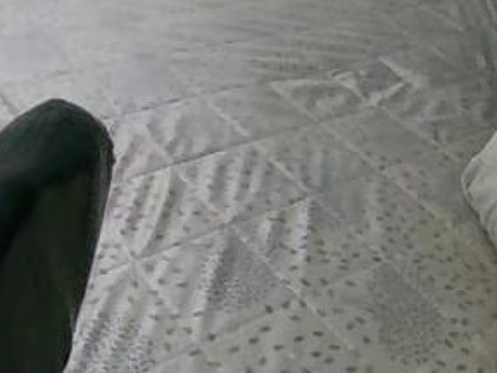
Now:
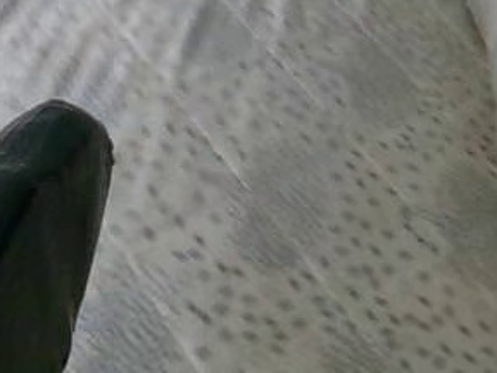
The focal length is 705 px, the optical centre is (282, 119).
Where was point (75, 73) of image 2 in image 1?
[104, 331]
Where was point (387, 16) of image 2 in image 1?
[405, 242]
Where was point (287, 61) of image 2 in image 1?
[311, 300]
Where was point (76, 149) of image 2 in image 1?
on the gripper
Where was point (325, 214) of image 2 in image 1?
out of view
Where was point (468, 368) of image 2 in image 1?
out of view
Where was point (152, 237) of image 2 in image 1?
out of view
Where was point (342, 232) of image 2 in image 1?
out of view
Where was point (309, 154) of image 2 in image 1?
out of view
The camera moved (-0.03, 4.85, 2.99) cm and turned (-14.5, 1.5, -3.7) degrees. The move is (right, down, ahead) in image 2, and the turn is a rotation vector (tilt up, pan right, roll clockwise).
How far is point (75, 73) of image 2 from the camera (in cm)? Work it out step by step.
In image 1: (104, 331)
Lens distortion: small
Without the rotation = (104, 331) rotated by (14.5, -1.5, 3.7) degrees = (84, 136)
Shift in y = 136 - 73 = 63 px
Pixels from centre = 136 - 119 = 17 px
Depth = (focal length * move down - pixels from centre * move ahead) / shift = (705 * 4.85 - 17 * 2.99) / 63 = (3419.25 - 50.83) / 63 = 3368.42 / 63 = 53.5 cm
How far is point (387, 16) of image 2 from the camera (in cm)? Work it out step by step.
In image 1: (405, 242)
Lens distortion: small
Without the rotation = (405, 242) rotated by (14.5, -1.5, 3.7) degrees = (382, 69)
Shift in y = 69 - 16 = 53 px
Pixels from centre = 69 - 119 = -50 px
Depth = (focal length * move down - pixels from centre * move ahead) / shift = (705 * 4.85 - (-50) * 2.99) / 53 = (3419.25 - (-149.5)) / 53 = 3568.75 / 53 = 67.3 cm
